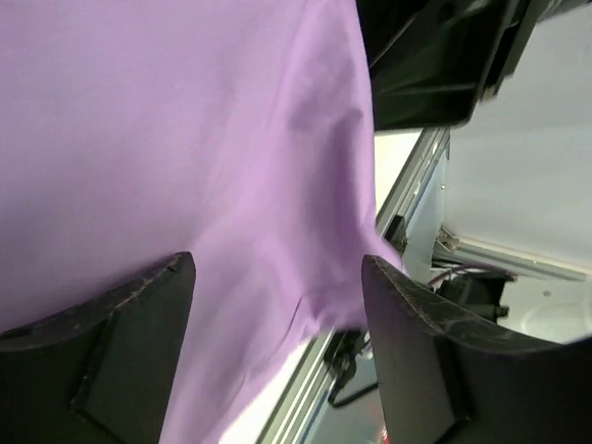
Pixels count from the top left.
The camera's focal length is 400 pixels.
How far does the surface at x=437, y=42 sit from the surface at x=589, y=203?
52.8 cm
What is the Euclidean distance between the surface at x=511, y=86 and the surface at x=502, y=442?
54.3 cm
How much more distant than the surface at x=286, y=410 is the surface at x=511, y=86?
15.4 cm
In the actual world, the surface at x=557, y=158 is how far from the surface at x=526, y=322?
30.7 cm
How much distance separates the camera from the surface at x=557, y=158?
54.2 cm
